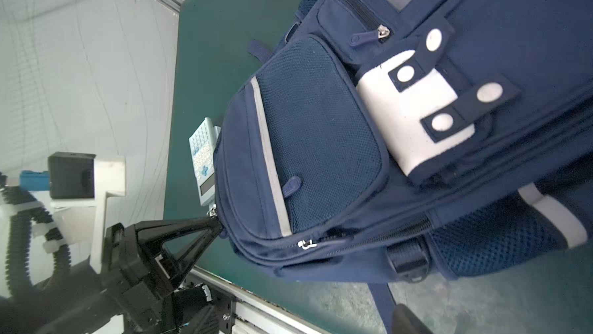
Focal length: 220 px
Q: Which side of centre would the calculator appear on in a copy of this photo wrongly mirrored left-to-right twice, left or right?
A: left
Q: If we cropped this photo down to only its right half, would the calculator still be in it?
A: no
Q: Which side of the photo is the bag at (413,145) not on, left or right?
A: left
